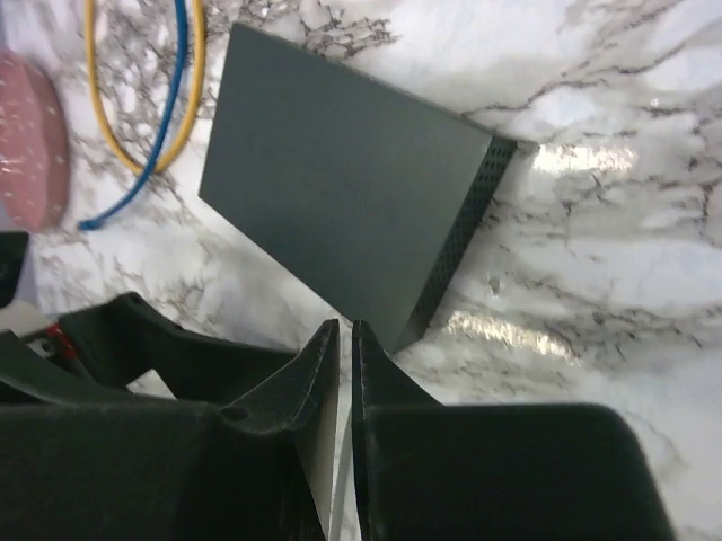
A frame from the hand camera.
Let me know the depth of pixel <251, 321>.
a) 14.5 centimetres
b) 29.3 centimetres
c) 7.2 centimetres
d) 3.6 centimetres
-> b
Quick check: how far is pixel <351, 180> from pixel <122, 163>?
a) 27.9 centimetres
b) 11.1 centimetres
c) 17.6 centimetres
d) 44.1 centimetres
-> a
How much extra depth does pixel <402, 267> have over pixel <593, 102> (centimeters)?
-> 2.9 centimetres
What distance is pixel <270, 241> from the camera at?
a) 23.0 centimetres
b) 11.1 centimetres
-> a
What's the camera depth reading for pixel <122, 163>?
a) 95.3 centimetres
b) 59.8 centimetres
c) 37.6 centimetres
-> c
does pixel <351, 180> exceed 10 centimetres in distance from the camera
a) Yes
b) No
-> a
